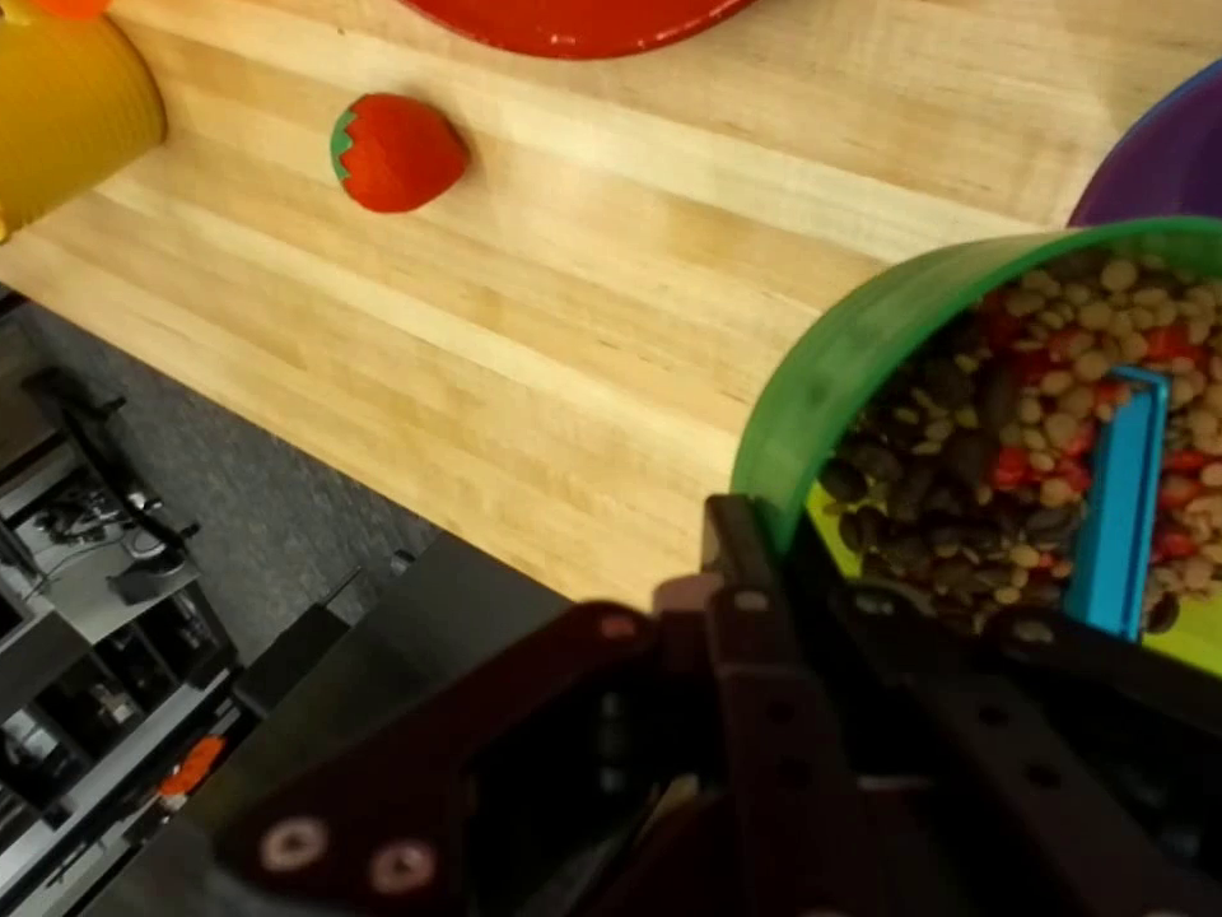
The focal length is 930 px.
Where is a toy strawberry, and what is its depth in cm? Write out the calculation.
Position in the image: (401, 153)
Edge pixels: (341, 186), (446, 116)
Apparent span = √((446 − 341)² + (186 − 116)²) = 126 px
Actual span ≈ 4.9 cm
Distance from the camera = focal length × actual span / apparent span = 930 × 4.9 / 126 = 36.2 cm
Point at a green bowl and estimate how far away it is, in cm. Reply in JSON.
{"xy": [859, 350], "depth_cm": 15.2}
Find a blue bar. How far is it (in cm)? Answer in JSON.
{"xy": [1120, 510], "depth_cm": 17.0}
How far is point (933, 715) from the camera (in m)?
0.10
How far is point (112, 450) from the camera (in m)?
4.28
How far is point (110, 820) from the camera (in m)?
4.69
